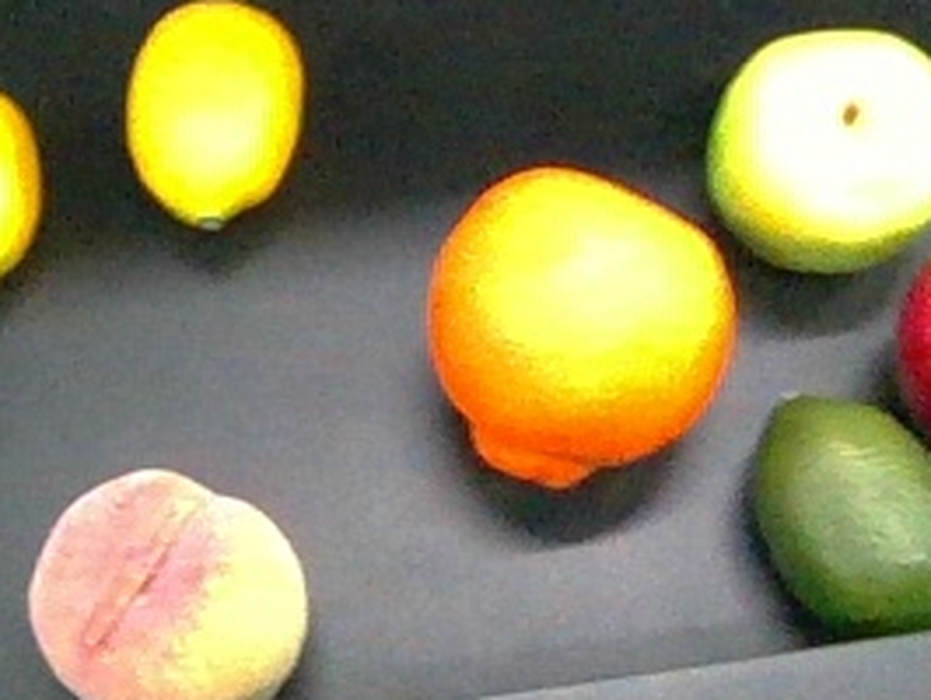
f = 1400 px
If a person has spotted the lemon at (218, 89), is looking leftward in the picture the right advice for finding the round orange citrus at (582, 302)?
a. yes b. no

b

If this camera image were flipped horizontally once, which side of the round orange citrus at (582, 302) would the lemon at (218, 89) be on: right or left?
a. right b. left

a

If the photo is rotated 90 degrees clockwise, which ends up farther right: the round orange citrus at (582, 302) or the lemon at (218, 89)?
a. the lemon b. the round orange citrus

a

